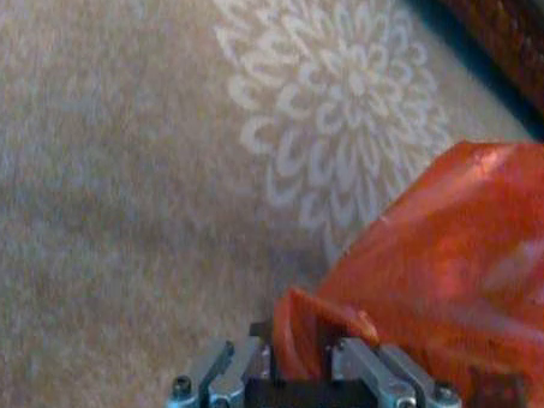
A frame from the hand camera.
[INFO] farther of the point at (165, 199) and the point at (347, 226): the point at (347, 226)
[INFO] the point at (370, 118) depth value: 573 mm
[INFO] the point at (165, 199) to the point at (33, 405) straight line: 161 mm
